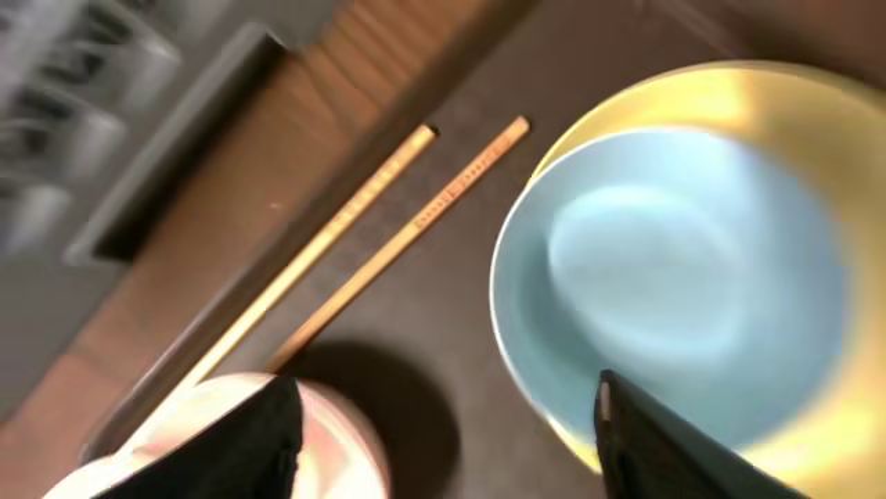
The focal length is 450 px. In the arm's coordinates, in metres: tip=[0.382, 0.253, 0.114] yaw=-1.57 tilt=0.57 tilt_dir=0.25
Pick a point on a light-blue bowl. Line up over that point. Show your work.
Light-blue bowl: at (669, 270)
Going straight down, the gripper lands at: (479, 353)
Error right in the image: about 0.083 m
Error up in the image: about 0.038 m
Image right, in the arm's axes = (cos(yaw), sin(yaw)) = (cos(-1.57), sin(-1.57)) = (0.001, -1.000)
Image up, in the arm's axes = (-sin(yaw), cos(yaw)) = (1.000, 0.001)
Move = error right * image right + error up * image up = 0.083 * (0.001, -1.000) + 0.038 * (1.000, 0.001) = (0.038, -0.083) m
Target = tip + move = (0.382, 0.253) + (0.038, -0.083) = (0.420, 0.170) m
Length of the move = sqrt(0.038^2 + (-0.083)^2) = 0.091 m
Lined up before the move (within 0.02 m)? 0.091 >= 0.02, so no
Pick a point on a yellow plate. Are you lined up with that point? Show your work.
Yellow plate: at (789, 108)
Going straight down, the gripper lands at: (479, 353)
Error right in the image: about 0.131 m
Error up in the image: about 0.105 m
Image right, in the arm's axes = (cos(yaw), sin(yaw)) = (cos(-1.57), sin(-1.57)) = (0.001, -1.000)
Image up, in the arm's axes = (-sin(yaw), cos(yaw)) = (1.000, 0.001)
Move = error right * image right + error up * image up = 0.131 * (0.001, -1.000) + 0.105 * (1.000, 0.001) = (0.105, -0.131) m
Target = tip + move = (0.382, 0.253) + (0.105, -0.131) = (0.487, 0.122) m
Length of the move = sqrt(0.105^2 + (-0.131)^2) = 0.168 m
Lined up (within 0.02 m)? 0.168 >= 0.02, so no
